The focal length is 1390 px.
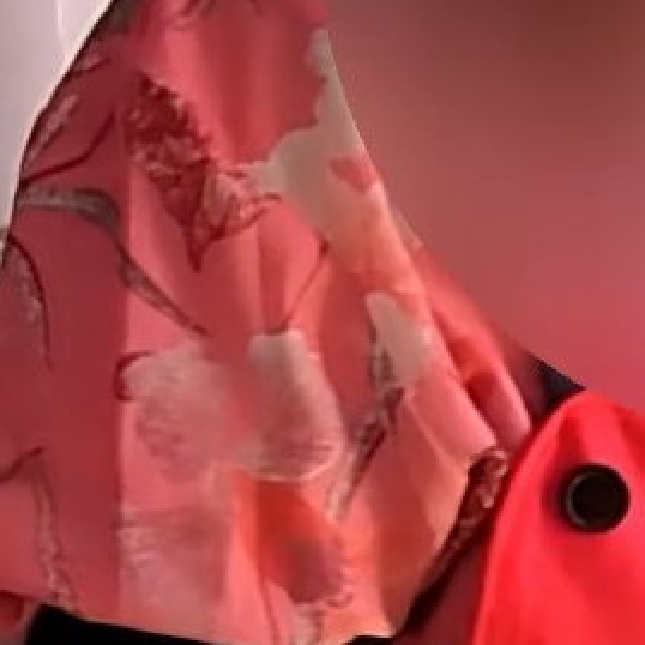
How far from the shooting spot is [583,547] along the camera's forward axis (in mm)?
400

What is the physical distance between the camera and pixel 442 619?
1.330 ft

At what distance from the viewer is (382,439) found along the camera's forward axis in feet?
1.26

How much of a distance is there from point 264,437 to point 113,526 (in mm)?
47

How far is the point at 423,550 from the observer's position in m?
0.40

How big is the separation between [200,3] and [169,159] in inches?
1.93

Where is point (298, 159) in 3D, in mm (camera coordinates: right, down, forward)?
(-7, -44, 378)

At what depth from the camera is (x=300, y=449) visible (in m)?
0.38

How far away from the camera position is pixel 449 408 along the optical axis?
1.235ft

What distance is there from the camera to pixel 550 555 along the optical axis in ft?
1.30

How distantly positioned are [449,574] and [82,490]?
10.9 centimetres

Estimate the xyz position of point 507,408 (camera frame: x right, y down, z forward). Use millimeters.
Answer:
(51, 24, 393)

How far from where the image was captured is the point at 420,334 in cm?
36.8

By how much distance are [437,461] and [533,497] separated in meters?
0.03

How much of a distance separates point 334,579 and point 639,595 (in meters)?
0.09

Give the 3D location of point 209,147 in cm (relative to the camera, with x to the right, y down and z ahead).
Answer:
(-2.9, -4.5, 35.9)

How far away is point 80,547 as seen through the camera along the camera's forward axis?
37.9cm
